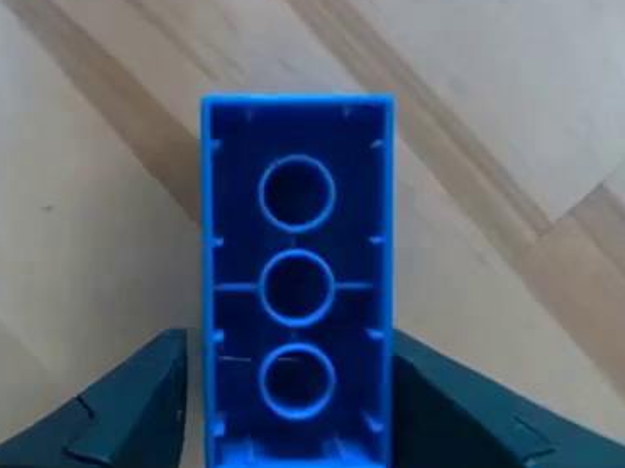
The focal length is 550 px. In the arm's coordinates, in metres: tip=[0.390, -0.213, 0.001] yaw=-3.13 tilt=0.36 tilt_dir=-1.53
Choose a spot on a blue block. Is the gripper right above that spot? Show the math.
Blue block: at (297, 284)
Going straight down, the gripper lands at: (287, 349)
Gap right in the image ≈ 0.001 m
Gap up in the image ≈ 0.013 m
Image right, in the arm's axes = (cos(yaw), sin(yaw)) = (cos(-3.13), sin(-3.13)) = (-1.000, -0.012)
Image up, in the arm's axes = (-sin(yaw), cos(yaw)) = (0.012, -1.000)
Move = gap right × image right + gap up × image up = 0.001 × (-1.000, -0.012) + 0.013 × (0.012, -1.000) = (-0.001, -0.013) m
Goal = tip + move = (0.390, -0.213) + (-0.001, -0.013) = (0.389, -0.226) m
Length of the move = √((-0.001)² + (-0.013)²) = 0.013 m
Lined up (within 0.02 m)? 0.013 < 0.02, so yes
